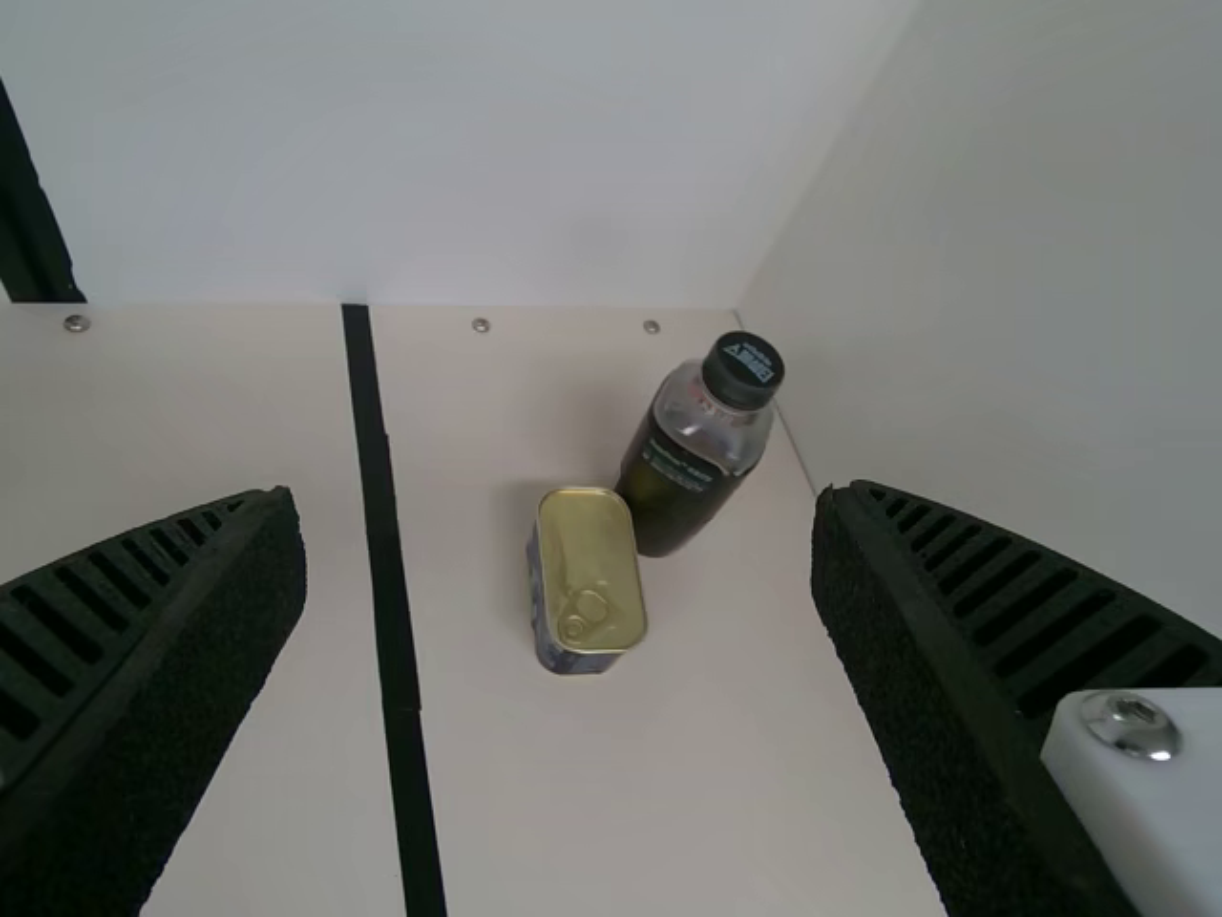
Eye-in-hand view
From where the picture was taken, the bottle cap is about 15 in away.
